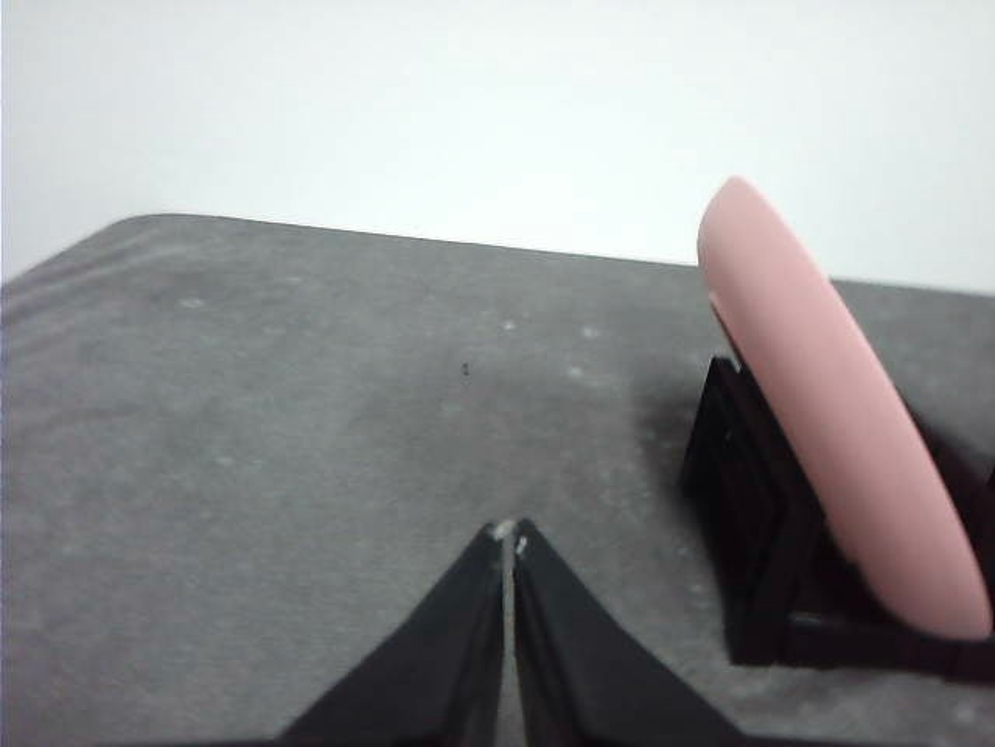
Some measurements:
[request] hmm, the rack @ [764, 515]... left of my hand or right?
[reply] I'm going with right.
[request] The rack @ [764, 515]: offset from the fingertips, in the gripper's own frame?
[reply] Move 98 mm to the right, 76 mm down and 133 mm forward.
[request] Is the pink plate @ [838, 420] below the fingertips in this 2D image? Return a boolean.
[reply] False.
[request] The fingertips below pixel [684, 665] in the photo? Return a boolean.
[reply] False.
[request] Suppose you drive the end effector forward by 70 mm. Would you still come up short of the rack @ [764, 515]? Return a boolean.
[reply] True
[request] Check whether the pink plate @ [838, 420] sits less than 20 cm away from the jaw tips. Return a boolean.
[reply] True
